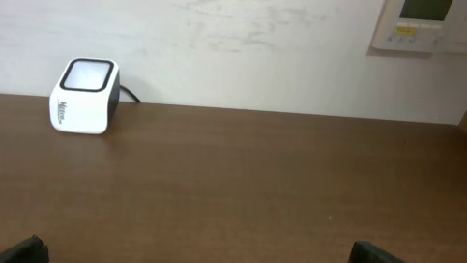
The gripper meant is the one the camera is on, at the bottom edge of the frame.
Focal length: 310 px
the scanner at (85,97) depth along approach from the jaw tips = 38.8 cm
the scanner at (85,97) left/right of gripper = left
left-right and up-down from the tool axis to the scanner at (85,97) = 17.1 cm left / 6.7 cm down
